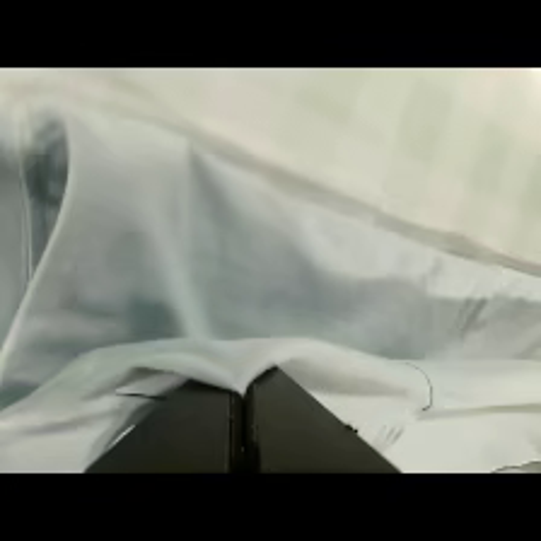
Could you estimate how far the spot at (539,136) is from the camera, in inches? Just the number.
15.1
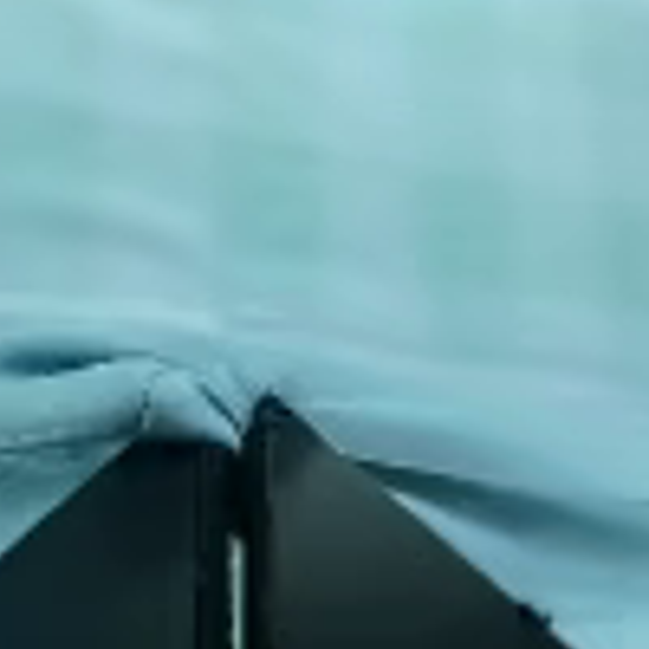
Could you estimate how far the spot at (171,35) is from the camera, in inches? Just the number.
18.3
